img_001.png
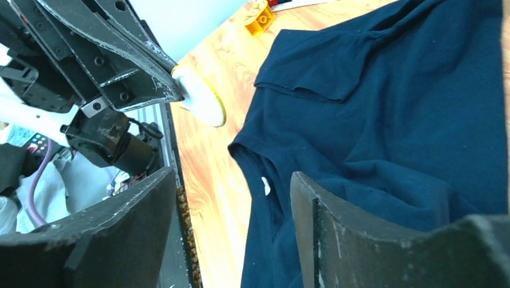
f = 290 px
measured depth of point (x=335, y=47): 387 millimetres
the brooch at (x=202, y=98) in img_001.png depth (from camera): 160 millimetres
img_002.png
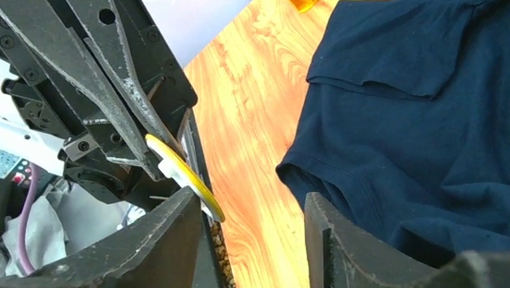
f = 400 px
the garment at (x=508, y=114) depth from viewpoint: 284 millimetres
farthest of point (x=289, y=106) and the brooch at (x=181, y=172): Point (x=289, y=106)
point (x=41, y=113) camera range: 330 millimetres
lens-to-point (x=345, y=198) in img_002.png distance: 308 millimetres
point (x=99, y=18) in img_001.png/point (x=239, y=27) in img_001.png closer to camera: Point (x=99, y=18) in img_001.png
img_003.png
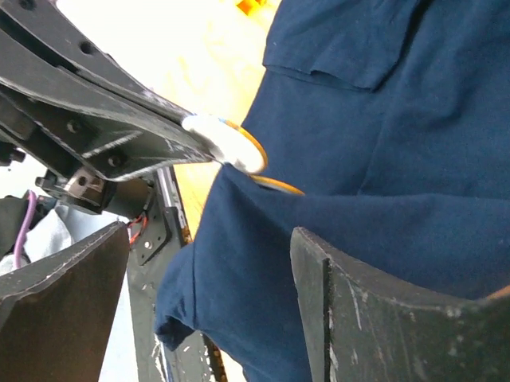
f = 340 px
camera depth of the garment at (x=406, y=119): 260 millimetres
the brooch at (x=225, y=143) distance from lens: 148 millimetres
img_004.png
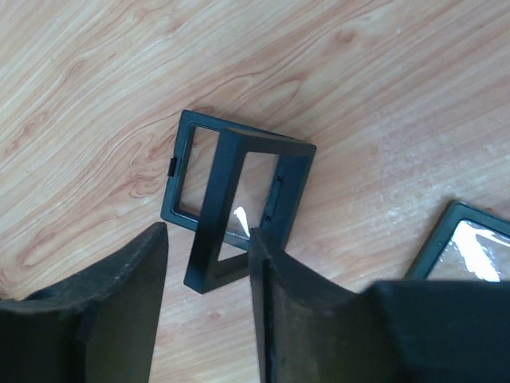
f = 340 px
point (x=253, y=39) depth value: 190 millimetres
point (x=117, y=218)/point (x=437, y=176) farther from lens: Point (x=117, y=218)
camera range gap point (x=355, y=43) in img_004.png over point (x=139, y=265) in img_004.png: 86 millimetres
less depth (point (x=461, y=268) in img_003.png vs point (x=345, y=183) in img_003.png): Point (x=461, y=268) in img_003.png
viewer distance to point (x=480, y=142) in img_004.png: 173 millimetres
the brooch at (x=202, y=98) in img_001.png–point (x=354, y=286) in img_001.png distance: 122 millimetres
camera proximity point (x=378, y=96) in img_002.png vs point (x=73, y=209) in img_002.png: Point (x=378, y=96) in img_002.png
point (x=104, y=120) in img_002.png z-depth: 207 millimetres
